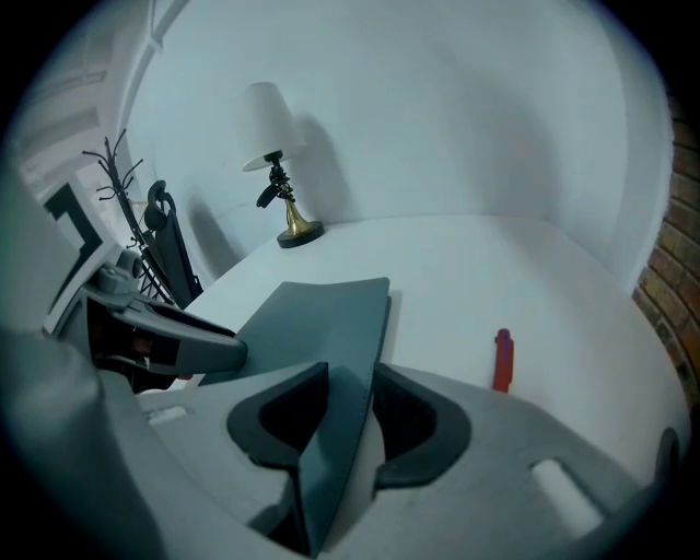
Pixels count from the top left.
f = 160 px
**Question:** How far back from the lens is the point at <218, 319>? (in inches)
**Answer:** about 8.5 inches

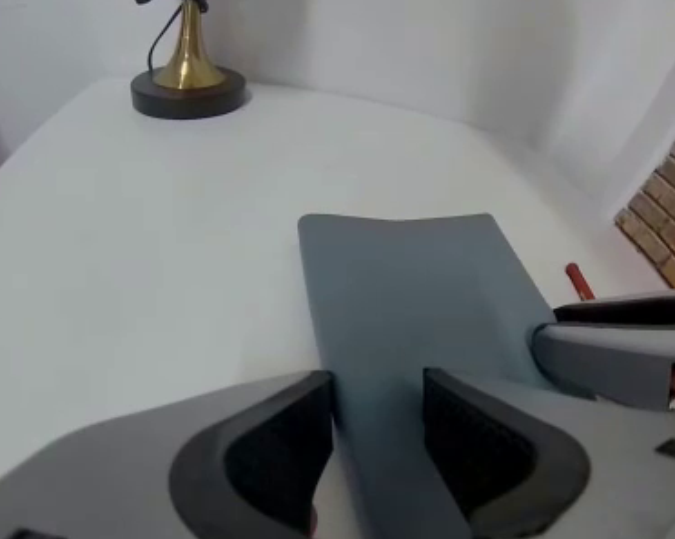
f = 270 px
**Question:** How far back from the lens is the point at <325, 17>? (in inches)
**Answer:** about 11.0 inches

